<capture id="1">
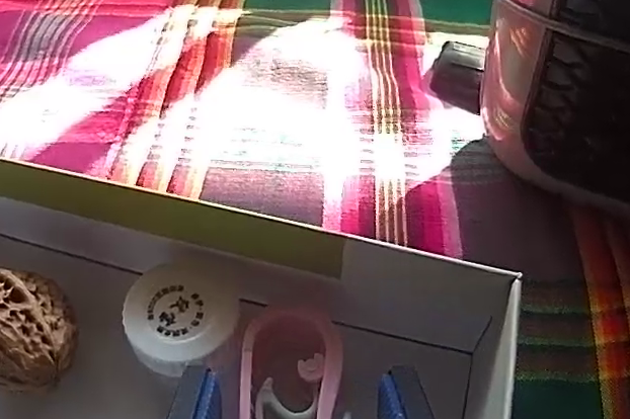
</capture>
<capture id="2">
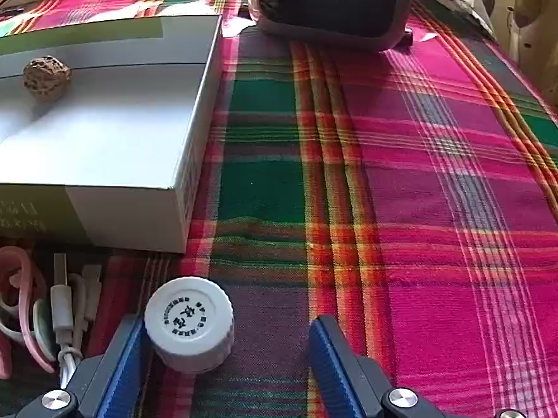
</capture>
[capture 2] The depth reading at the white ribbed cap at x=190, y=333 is 10.9cm.
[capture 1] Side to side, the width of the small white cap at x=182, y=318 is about 2.6cm.
